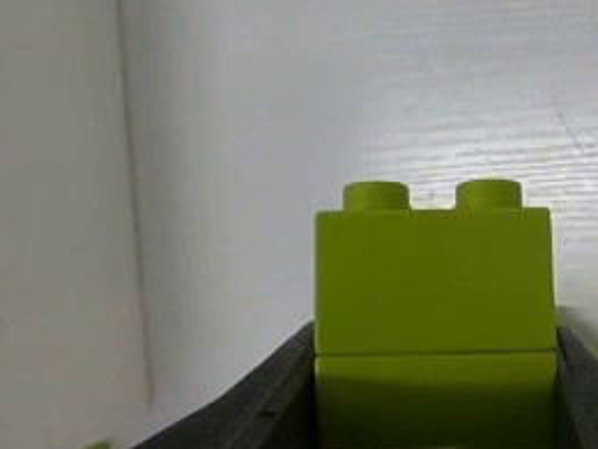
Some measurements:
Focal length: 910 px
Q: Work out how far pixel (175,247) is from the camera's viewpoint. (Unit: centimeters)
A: Around 37.8 cm.
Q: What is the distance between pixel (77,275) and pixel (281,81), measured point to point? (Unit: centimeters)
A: About 10.5 cm apart.
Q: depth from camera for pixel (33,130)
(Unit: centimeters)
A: Close to 34.7 cm.
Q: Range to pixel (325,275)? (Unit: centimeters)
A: 11.8 cm, roughly.
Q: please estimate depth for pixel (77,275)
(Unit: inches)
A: Its depth is about 14.1 in.
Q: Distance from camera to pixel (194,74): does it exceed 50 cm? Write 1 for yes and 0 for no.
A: 0
